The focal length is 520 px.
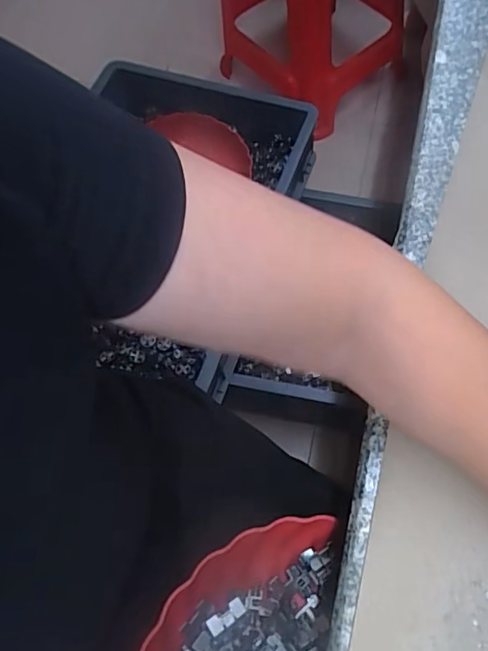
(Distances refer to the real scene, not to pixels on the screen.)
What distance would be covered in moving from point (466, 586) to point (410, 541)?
0.134ft

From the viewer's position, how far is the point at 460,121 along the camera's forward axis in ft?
1.399

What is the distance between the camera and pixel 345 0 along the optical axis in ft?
5.694

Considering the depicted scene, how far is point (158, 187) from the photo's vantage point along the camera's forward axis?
203 millimetres

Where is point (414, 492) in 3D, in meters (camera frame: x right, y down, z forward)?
(0.111, 0.107, 0.315)

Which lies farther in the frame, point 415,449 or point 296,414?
point 296,414

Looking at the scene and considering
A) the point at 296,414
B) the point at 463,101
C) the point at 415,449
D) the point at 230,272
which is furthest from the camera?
the point at 296,414

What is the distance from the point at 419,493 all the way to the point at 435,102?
0.334 m

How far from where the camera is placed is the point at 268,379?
0.899m

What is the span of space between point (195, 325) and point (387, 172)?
61.64 inches

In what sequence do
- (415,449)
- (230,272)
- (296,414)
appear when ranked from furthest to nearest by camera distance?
(296,414)
(415,449)
(230,272)

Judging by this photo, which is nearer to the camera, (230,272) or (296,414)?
(230,272)

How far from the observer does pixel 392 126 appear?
4.965 feet

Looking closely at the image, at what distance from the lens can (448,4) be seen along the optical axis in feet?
1.583

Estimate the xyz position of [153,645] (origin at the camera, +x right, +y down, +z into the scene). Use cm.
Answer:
(-5.7, 22.2, 37.5)

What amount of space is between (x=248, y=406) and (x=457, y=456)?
2.200 ft

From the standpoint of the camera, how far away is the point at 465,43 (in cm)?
46.5

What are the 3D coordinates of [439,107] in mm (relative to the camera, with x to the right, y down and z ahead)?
(176, -192, 437)

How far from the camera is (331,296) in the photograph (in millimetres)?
235

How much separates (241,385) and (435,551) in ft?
2.036

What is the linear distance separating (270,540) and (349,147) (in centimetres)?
142.2

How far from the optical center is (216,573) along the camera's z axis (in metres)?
0.403
